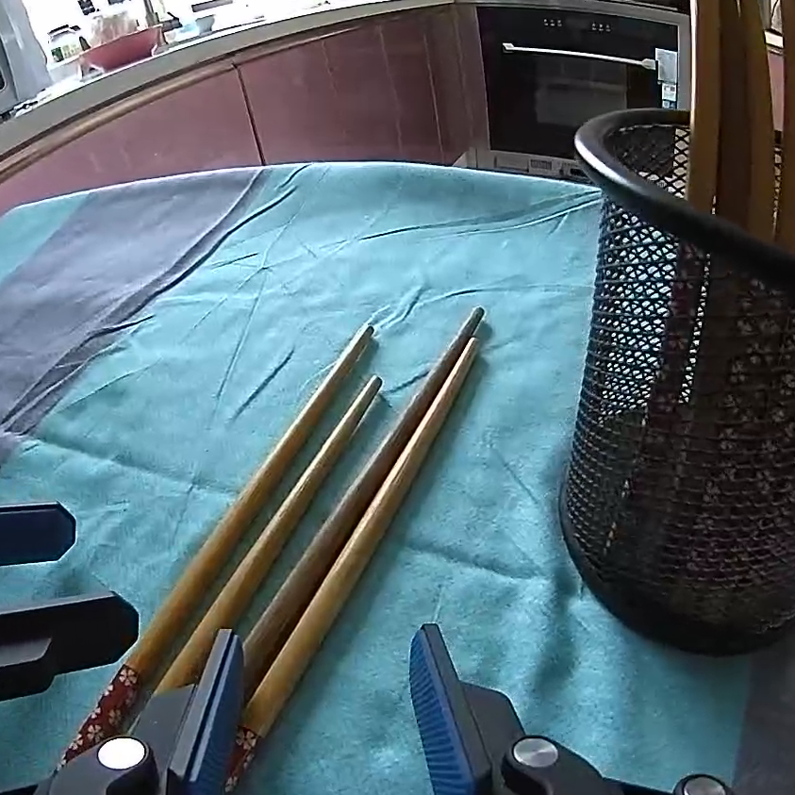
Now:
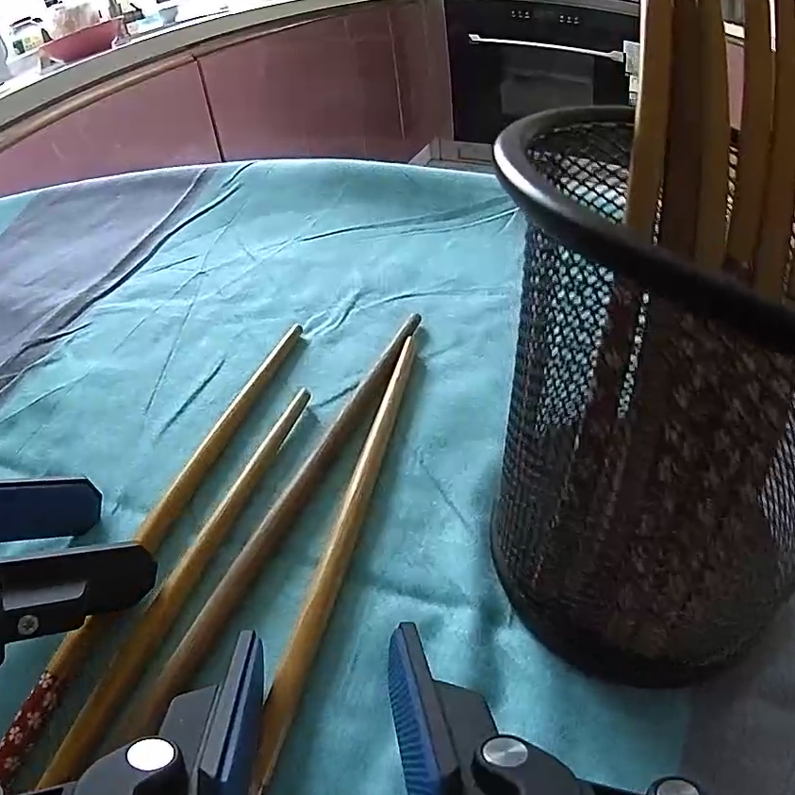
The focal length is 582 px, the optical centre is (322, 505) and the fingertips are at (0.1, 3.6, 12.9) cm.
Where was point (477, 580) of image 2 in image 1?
[549, 553]
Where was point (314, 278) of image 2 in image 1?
[374, 275]
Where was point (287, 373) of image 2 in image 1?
[359, 362]
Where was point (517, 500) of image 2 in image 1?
[584, 477]
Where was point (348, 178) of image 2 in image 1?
[403, 180]
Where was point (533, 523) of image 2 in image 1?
[601, 497]
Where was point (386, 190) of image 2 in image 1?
[440, 191]
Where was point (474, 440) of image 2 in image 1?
[539, 426]
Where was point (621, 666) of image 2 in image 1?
[686, 632]
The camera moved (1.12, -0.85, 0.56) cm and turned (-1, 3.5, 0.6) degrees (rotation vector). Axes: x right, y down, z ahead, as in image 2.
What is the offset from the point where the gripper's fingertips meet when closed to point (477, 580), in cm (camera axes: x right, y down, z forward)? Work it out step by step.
Same point in image 1: (549, 553)
Lens distortion: small
Corrected for the turn = (549, 553) rotated by (1, -3.5, -0.6) degrees = (509, 540)
Shift in y = 540 - 580 = -40 px
Pixels from centre = 540 - 505 = 35 px
Depth = (focal length * move down - pixels from centre * move ahead) / shift = (582 * (-0.85) - 35 * 0.56) / (-40) = (-494.7 - 19.6) / (-40) = -514.3 / (-40) = 12.9 cm
Right of the camera ~ 3.6 cm
Down from the camera ~ 1.7 cm
Offset = (right, down, depth) - fingertips = (3.6, 1.7, 12.9) - (0.1, 3.6, 12.9) = (3.5, -1.9, 0.0) cm
Is that point where the fingertips would close? no
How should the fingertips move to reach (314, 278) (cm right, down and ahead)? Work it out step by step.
Same point in image 1: (374, 275)
Lens distortion: too large to triangulate
Depth by eye ~ 22.7 cm
Right of the camera ~ -0.3 cm
Down from the camera ~ -9.4 cm
Offset = (right, down, depth) - fingertips = (-0.3, -9.4, 22.7) - (0.1, 3.6, 12.9) = (-0.4, -13.0, 9.8) cm
Is that point where the fingertips would close? no
